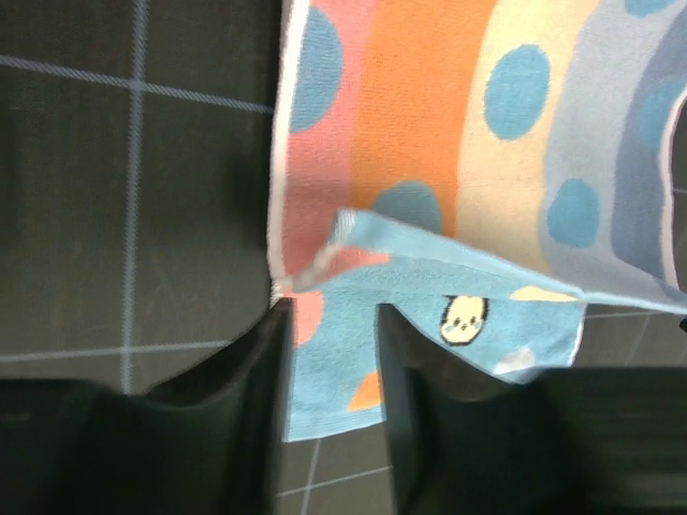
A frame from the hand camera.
Comparing how far the surface at (359, 283) and the surface at (643, 296) are from the camera, the nearer is the surface at (359, 283).
The straight-line distance between the surface at (359, 283) and the surface at (332, 320) is 2.5 centimeters.
The vector from the surface at (257, 20) to the surface at (256, 304) has a length of 12.0 centimeters.
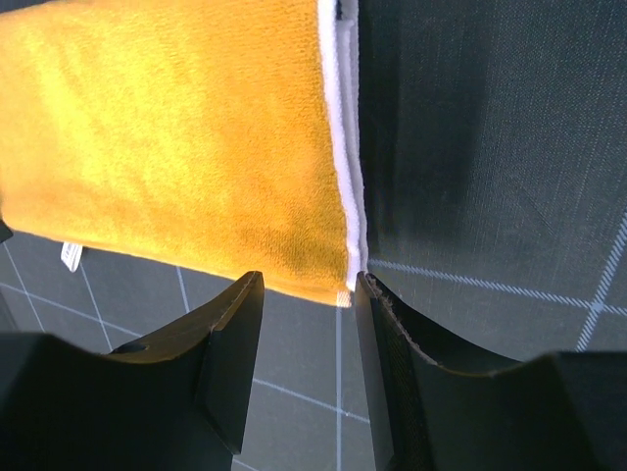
Comparing how far the surface at (324, 376) and the surface at (210, 453) are from the camera, the nearer is the surface at (210, 453).
The straight-line distance between the surface at (210, 453) and the surface at (324, 376) is 14.9 centimeters.
The vector from the surface at (302, 446) to the surface at (468, 152) has a length of 22.9 centimeters.
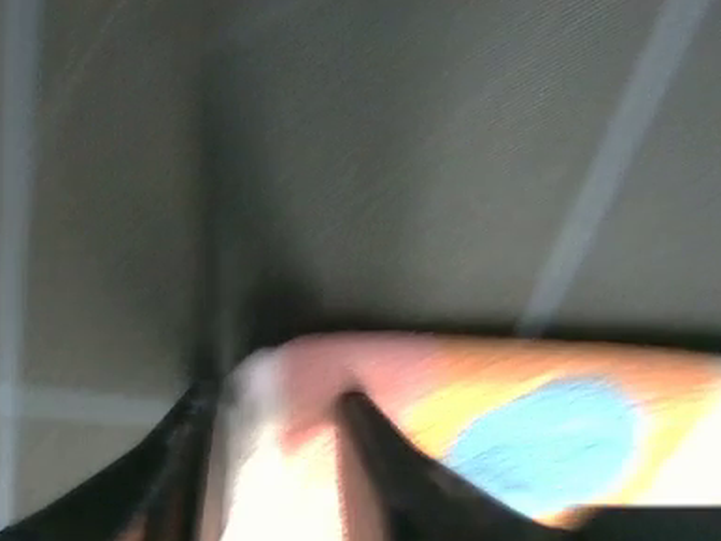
Comparing how far the surface at (230, 96) and the surface at (688, 226) are from the camera, the nearer is the surface at (230, 96).
The straight-line distance between the surface at (471, 135) and the surface at (688, 226) is 5.3 centimeters.
The vector from the surface at (518, 183) to the surface at (307, 392) has a length of 5.6 centimeters.
